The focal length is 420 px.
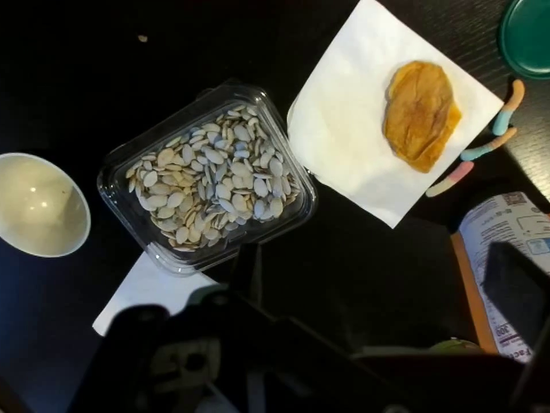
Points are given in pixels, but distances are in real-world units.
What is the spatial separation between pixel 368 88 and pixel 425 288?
247 millimetres

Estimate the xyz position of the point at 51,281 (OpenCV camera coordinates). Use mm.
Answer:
(-291, 98, 562)

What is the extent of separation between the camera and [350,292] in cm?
51.0

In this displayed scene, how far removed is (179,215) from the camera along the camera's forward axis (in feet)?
1.484

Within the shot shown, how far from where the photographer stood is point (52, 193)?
487mm

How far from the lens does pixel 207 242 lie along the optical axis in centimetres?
47.2

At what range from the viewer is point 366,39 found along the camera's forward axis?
1.272ft

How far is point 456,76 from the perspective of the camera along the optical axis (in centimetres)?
39.2

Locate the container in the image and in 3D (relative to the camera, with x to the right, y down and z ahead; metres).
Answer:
(213, 183), at (-0.063, -0.023, 0.440)

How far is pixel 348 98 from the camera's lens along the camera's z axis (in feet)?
1.357

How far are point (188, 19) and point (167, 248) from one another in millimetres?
237

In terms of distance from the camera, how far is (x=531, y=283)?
125 mm

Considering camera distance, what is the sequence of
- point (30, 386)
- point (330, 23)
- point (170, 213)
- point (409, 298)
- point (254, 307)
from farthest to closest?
point (30, 386) > point (409, 298) > point (170, 213) > point (330, 23) > point (254, 307)

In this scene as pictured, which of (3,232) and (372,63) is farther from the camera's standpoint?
(3,232)

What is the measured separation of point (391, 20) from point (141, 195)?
29.5cm

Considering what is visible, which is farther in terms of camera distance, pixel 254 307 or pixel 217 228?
pixel 217 228

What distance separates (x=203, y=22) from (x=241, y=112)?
0.293ft

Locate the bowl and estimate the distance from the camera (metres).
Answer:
(33, 205), 0.484 metres

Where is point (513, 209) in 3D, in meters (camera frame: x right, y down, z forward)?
(0.224, 0.003, 0.384)
